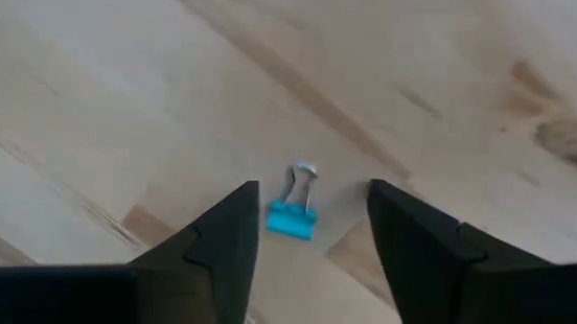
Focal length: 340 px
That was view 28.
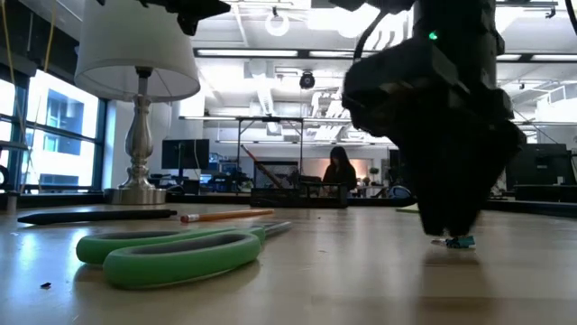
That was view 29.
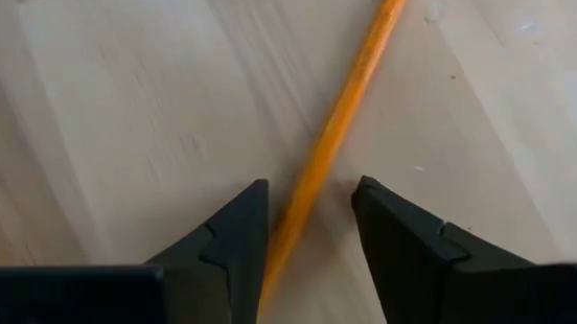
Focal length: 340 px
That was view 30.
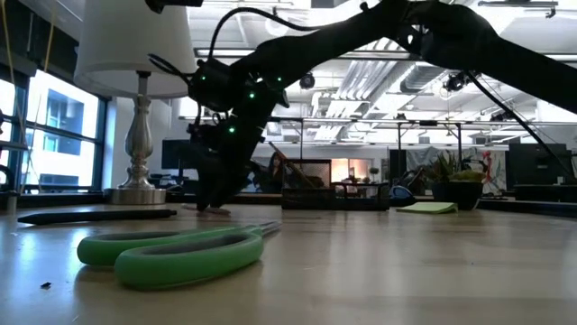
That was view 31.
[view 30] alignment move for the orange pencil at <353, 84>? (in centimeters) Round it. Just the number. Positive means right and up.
[+1, +4]
